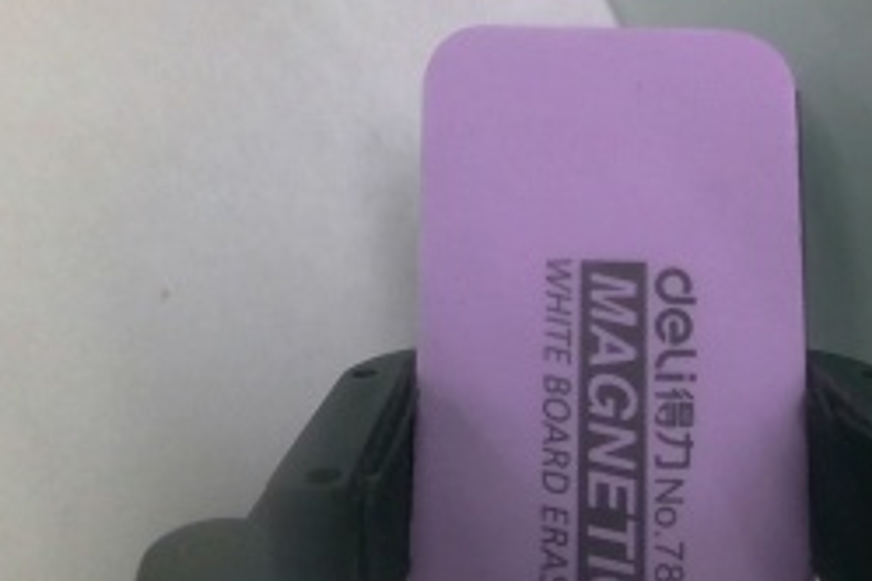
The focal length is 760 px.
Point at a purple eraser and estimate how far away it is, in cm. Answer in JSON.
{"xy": [614, 572], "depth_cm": 8.3}
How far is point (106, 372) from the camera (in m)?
0.133
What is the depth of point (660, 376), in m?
0.085
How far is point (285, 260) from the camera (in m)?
0.138
